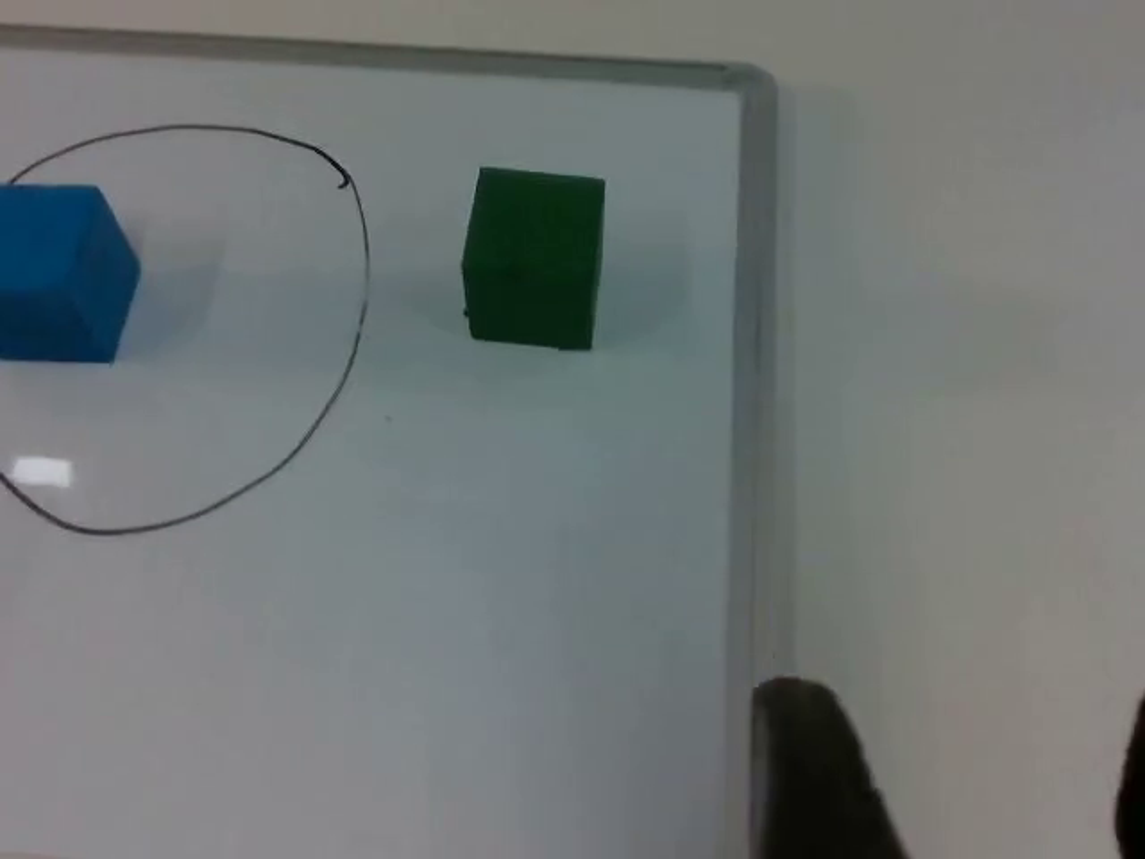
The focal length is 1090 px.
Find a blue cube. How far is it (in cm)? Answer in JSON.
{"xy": [68, 263], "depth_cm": 40.6}
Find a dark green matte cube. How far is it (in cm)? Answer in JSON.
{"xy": [530, 267], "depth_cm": 40.2}
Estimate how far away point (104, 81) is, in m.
0.526
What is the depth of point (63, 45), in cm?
53.9
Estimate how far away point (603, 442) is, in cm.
42.3
